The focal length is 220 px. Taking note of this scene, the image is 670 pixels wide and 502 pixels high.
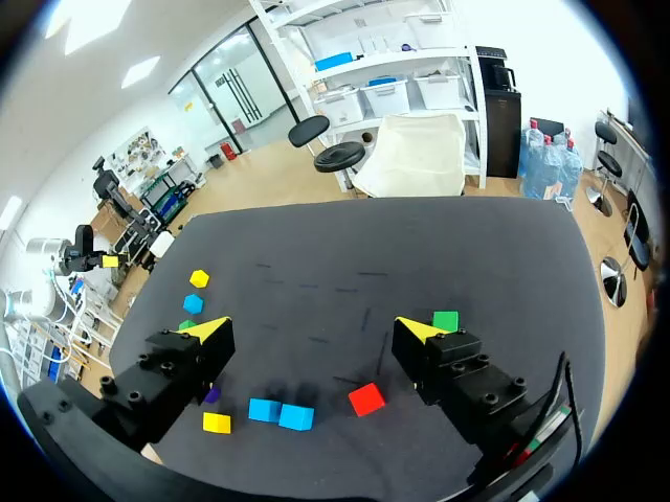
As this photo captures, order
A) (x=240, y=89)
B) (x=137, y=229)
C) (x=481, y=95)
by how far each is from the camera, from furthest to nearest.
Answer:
(x=240, y=89), (x=137, y=229), (x=481, y=95)

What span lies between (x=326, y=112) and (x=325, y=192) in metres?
0.831

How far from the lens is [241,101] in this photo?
3154 mm

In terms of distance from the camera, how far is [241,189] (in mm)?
2884

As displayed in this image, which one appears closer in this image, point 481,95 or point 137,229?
point 481,95

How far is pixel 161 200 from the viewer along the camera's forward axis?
3.373 metres

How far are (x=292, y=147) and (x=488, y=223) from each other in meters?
3.387

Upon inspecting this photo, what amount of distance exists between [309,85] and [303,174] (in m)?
1.230

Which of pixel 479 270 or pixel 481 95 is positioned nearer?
pixel 479 270

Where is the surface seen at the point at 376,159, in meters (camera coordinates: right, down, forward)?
(0.310, -0.462, 1.133)

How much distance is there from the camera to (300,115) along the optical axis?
317.4 cm

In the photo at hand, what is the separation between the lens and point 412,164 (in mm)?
1100

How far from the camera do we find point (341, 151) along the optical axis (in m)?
1.239

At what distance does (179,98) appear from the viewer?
3206 millimetres

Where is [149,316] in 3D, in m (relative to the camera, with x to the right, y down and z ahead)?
(-0.495, 0.213, 0.473)

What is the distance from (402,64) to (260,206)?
6.425ft

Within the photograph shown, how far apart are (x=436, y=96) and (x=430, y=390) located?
1495 mm

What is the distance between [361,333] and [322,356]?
0.060m

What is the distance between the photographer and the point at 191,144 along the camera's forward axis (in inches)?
161.69

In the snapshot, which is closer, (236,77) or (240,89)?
(236,77)

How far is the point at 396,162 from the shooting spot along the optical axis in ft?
3.712

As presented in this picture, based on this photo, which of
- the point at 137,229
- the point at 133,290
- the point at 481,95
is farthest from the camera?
the point at 133,290

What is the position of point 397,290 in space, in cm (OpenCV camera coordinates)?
(10.8, 6.6, 29.2)
